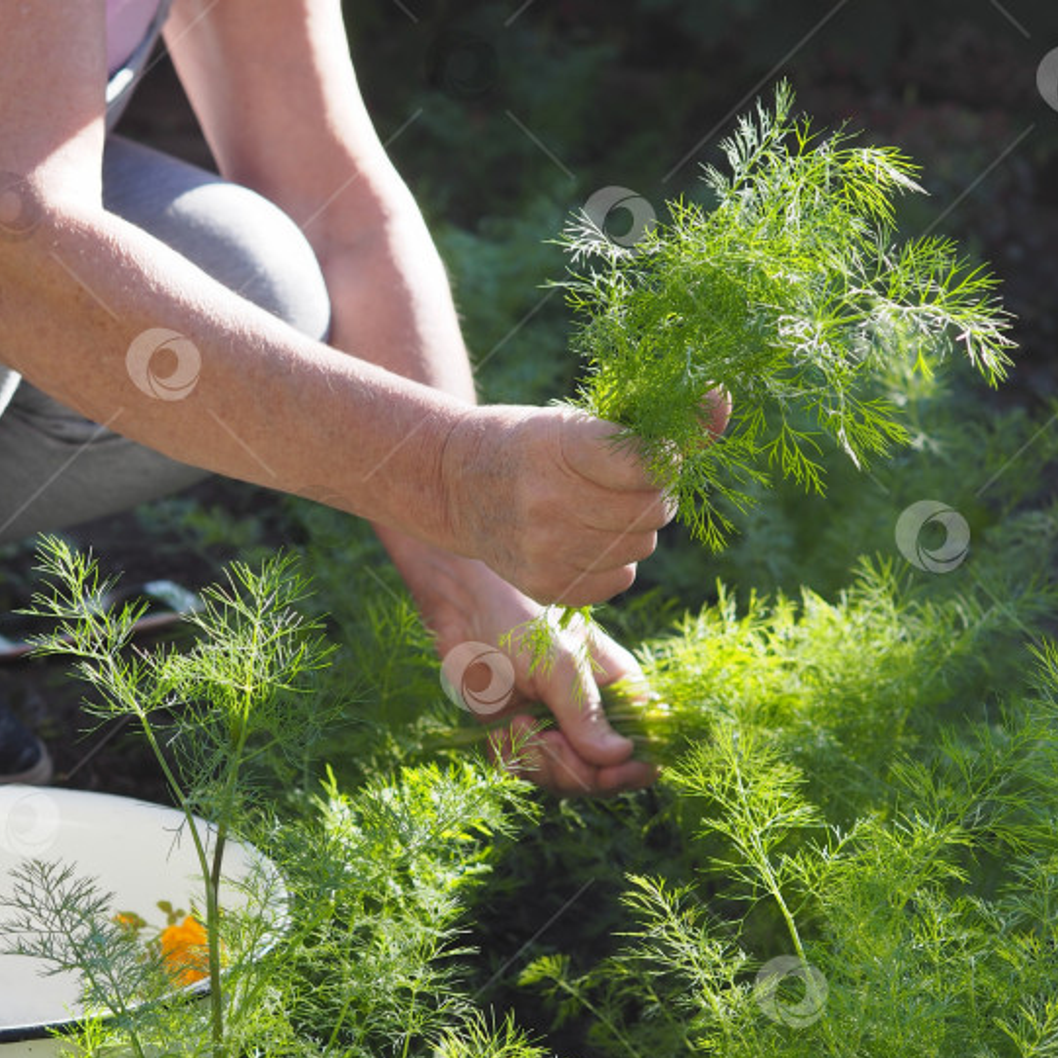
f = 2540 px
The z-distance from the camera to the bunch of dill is 43.5 in.
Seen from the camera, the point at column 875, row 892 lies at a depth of 45.2 in.
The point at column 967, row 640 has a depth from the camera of 54.4 in.
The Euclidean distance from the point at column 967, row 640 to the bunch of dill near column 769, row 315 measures 13.4 in.
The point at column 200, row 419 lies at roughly 46.1 in from the camera.
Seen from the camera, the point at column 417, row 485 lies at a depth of 46.0 in.
